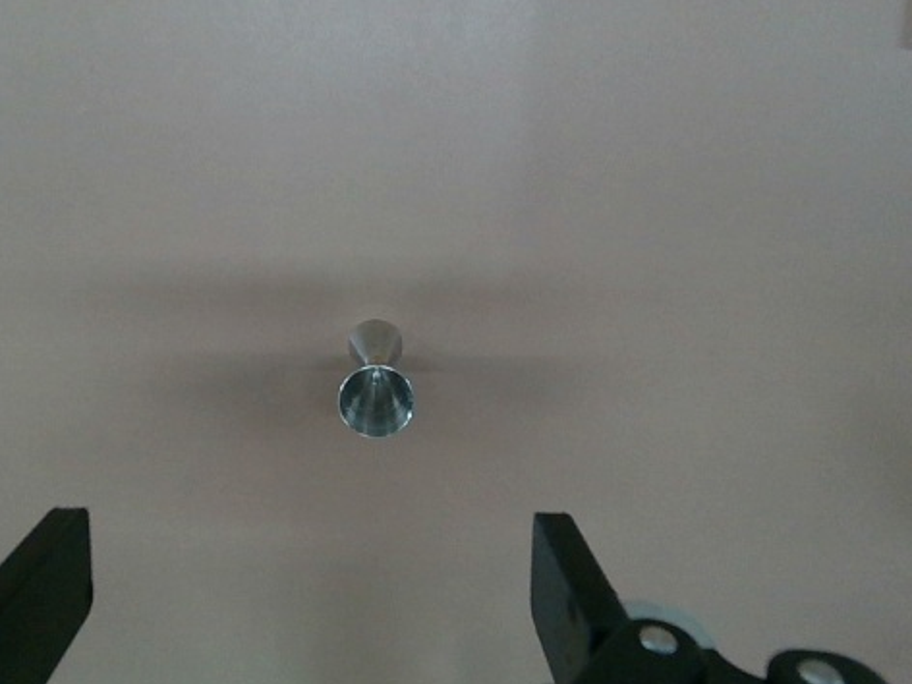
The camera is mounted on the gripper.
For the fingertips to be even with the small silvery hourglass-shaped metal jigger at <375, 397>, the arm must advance 11.9 inches.
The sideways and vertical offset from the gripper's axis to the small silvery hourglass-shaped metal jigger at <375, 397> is 0.7 inches to the right and 2.5 inches down.
